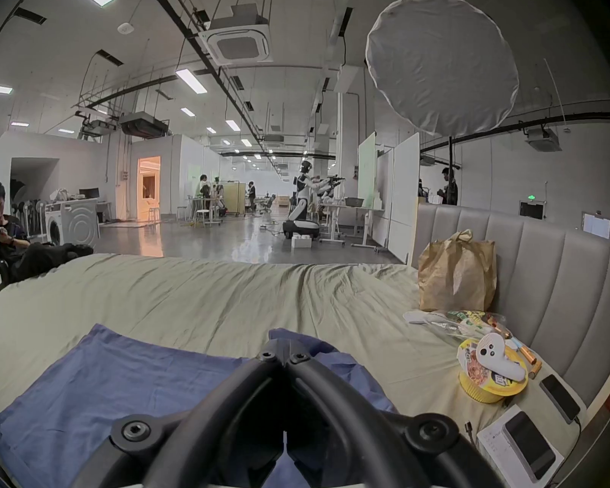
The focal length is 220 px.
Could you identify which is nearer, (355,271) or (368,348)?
(368,348)

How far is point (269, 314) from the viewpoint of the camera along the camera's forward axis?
587 mm

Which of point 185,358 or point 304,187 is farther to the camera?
point 304,187

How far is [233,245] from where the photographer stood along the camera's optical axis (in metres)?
3.673

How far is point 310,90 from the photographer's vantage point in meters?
5.749

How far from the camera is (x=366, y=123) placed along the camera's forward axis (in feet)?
18.074

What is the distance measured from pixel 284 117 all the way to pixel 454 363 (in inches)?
317.23

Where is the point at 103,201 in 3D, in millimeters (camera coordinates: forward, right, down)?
(4784, -6414, -1457)

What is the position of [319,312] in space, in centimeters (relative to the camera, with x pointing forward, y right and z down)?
(61.6, 4.6, 20.1)

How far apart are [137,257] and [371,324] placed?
1186 mm

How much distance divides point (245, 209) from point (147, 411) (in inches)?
282.77

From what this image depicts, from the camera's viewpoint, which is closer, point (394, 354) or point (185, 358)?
point (185, 358)

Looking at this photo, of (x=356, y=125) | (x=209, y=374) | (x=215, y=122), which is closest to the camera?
(x=209, y=374)

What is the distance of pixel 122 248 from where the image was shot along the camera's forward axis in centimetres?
297.3

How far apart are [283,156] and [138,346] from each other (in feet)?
23.917

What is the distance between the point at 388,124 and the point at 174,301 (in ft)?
23.797

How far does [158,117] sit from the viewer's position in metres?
5.292

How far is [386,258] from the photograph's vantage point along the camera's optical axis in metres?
3.272

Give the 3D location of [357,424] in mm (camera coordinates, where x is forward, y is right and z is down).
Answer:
(46, 16, 51)

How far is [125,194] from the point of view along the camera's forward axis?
18.240ft

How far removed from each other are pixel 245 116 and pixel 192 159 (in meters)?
2.406

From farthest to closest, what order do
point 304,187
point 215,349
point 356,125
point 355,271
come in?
point 356,125 > point 304,187 > point 355,271 > point 215,349

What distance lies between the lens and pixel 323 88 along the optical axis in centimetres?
559.7
